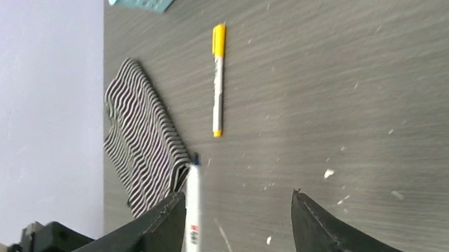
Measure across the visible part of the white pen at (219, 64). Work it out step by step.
True size ≈ 14.0 cm
Endpoints: (219, 25), (219, 136)
Size in pixels = 136 - 25 = 111 px
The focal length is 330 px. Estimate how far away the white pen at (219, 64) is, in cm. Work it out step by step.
Distance = focal length × true size / size in pixels = 330 × 14.0 / 111 = 41.6 cm
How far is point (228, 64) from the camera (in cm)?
40.9
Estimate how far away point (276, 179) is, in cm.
34.8
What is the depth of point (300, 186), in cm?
32.6
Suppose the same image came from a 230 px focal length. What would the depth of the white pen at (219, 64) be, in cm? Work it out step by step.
Distance = focal length × true size / size in pixels = 230 × 14.0 / 111 = 29.0 cm
